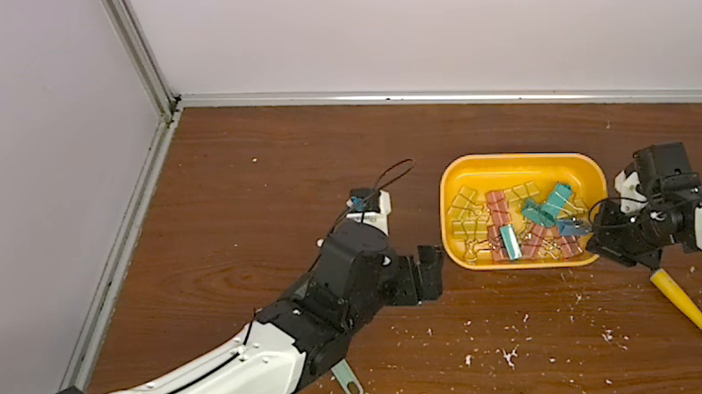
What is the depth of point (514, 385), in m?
0.89
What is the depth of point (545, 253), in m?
0.98
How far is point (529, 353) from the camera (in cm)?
91.5
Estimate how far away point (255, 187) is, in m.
1.12
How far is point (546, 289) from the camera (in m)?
0.98
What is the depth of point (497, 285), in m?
0.98
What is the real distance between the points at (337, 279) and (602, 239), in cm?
38.2
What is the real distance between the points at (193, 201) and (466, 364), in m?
0.55
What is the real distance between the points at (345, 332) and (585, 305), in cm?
43.7
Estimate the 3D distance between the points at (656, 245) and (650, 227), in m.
0.03
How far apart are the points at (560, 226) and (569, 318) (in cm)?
13.5
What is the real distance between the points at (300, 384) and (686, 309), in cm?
58.9
